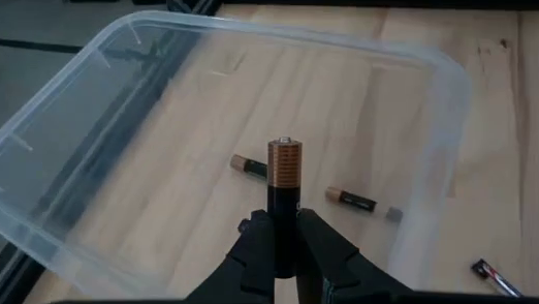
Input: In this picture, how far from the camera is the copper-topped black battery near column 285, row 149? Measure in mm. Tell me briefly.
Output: Somewhere near 100 mm.
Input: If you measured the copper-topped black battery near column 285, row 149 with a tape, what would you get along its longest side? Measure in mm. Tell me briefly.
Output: It measures roughly 41 mm.
